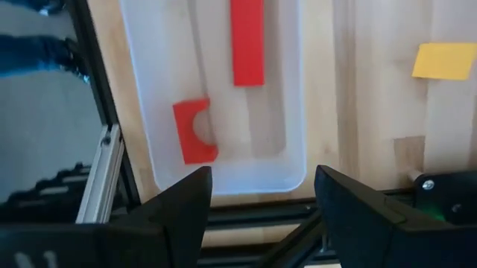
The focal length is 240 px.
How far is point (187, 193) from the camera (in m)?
0.078
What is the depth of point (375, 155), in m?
0.260
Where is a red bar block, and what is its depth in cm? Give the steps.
Location: (252, 56)
Opposite edges: (232, 43), (263, 42)
Apparent span = √((263 − 232)² + (43 − 42)²) = 31 px
Real span ≈ 2.9 cm
Depth = focal length × real span / apparent span = 240 × 2.9 / 31 = 22.5 cm
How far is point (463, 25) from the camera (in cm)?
22.1
